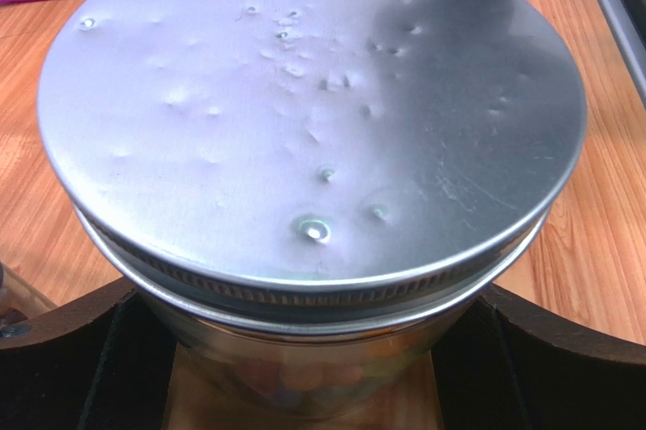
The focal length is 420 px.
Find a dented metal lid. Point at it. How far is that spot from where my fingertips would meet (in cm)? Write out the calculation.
Where the fingertips would meet: at (306, 258), depth ≈ 14.9 cm
Dented metal lid: at (306, 115), depth ≈ 6.1 cm
Ahead = object depth - fingertip depth = 6.1 - 14.9 = -8.8 cm
Right of the fingertips ≈ 0.0 cm
Down from the fingertips ≈ -3.2 cm
Distance = √(ahead² + right² + down²) = √((-8.8)² + 0.0² + (-3.2)²) = 9.4 cm
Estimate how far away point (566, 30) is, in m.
0.239
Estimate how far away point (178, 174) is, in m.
0.054
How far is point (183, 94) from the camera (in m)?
0.062
